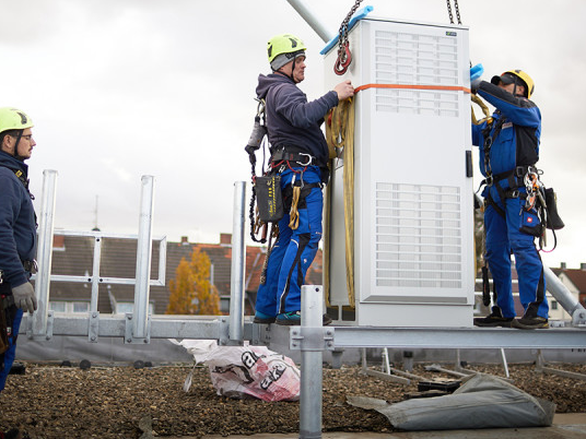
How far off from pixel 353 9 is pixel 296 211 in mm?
1537

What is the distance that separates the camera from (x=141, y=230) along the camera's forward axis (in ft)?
20.5

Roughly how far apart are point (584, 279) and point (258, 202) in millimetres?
57329

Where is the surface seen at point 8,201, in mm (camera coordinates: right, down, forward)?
(-1840, -117, 4090)

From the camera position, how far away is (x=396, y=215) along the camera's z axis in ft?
14.9

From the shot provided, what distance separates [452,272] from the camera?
462cm

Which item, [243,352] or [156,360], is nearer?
[243,352]

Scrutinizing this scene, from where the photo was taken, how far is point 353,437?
548 cm

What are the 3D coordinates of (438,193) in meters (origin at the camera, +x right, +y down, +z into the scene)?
(1.01, -0.18, 4.64)

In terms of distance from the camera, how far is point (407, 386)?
8354 millimetres

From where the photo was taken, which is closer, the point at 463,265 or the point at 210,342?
the point at 463,265

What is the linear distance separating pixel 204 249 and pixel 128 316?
31.4 metres

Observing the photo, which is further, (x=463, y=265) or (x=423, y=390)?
(x=423, y=390)

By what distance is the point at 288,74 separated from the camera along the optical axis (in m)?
4.98

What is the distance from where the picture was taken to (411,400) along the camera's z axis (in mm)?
6194

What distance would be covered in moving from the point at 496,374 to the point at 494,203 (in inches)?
216

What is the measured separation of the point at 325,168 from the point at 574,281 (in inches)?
2187

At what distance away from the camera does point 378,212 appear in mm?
4509

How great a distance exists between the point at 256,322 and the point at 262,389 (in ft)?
6.09

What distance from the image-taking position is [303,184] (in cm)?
466

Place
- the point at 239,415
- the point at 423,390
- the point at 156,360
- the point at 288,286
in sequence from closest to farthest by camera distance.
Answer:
the point at 288,286 → the point at 239,415 → the point at 423,390 → the point at 156,360

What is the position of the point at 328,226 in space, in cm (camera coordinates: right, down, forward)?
(27, 6, 515)

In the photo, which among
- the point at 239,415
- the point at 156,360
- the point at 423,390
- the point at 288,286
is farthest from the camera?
the point at 156,360
